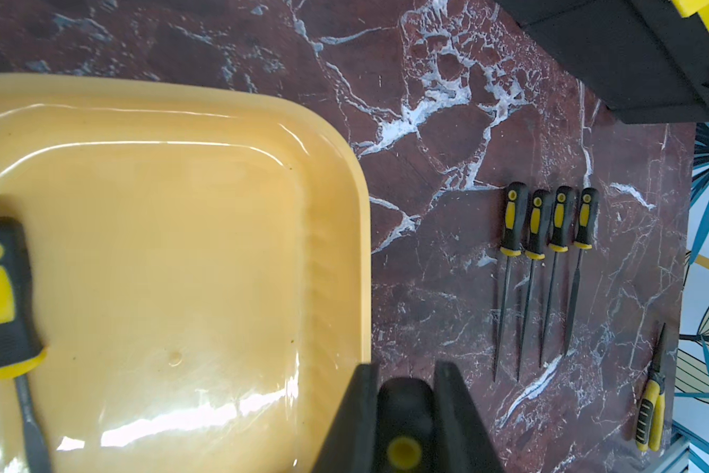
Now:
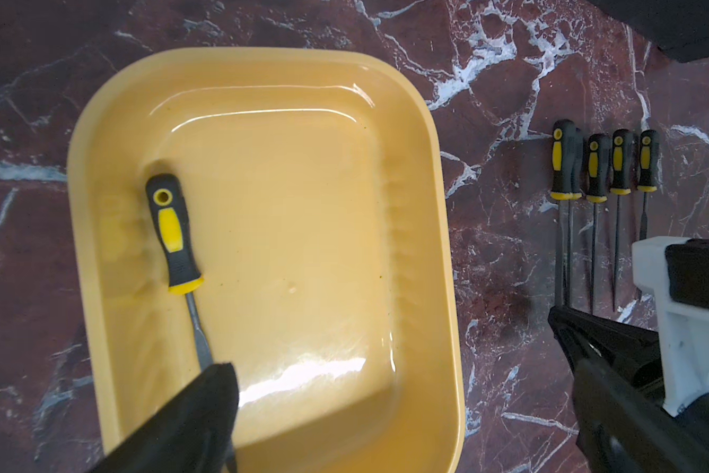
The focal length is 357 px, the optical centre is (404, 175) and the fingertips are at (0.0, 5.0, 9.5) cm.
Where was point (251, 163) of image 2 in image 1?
[134, 205]
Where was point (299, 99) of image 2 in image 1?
[209, 132]
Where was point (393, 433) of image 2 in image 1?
out of view
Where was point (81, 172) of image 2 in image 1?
out of view
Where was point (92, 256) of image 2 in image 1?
out of view
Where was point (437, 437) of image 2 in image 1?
out of view
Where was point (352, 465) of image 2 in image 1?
out of view
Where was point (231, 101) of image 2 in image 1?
[112, 128]
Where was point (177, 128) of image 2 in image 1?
[28, 157]
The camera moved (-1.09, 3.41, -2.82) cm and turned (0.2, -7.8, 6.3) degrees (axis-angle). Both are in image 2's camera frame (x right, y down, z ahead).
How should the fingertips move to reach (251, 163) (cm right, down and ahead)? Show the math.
Match in image 1: (134, 205)
Lens distortion: small
With the camera's turn undone = (134, 205) rotated by (-0.2, 7.8, -6.3) degrees = (208, 228)
Disparity in y = 228 − 163 = 65 px
Pixels from centre = 228 − 175 = 53 px
Depth = (focal length × move down − pixels from centre × move ahead) ÷ disparity = (357 × 3.41 − 53 × (-2.82)) ÷ 65 = (1217.37 − (-149.46)) ÷ 65 = 1366.83 ÷ 65 = 21.0 cm
Right of the camera = (x − centre x) × depth ÷ focal length = (251 − 404) × 21.0 ÷ 357 = -9.0 cm
Down from the camera = (y − centre y) × depth ÷ focal length = (163 − 175) × 21.0 ÷ 357 = -0.7 cm
Offset = (right, down, depth) − fingertips = (-9.0, -0.7, 21.0) − (0.0, 5.0, 9.5) = (-9.0, -5.7, 11.5) cm
If I closed now, would that point be between the fingertips? no
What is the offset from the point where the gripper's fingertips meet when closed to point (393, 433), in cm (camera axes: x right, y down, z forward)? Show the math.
Match in image 1: out of view, so can't triangulate
Depth by eye ≈ 24.1 cm
Right of the camera ≈ -0.8 cm
Down from the camera ≈ 16.3 cm
Offset = (right, down, depth) − fingertips = (-0.8, 16.3, 24.1) − (0.0, 5.0, 9.5) = (-0.8, 11.3, 14.6) cm
If I closed now, would that point be between the fingertips? no
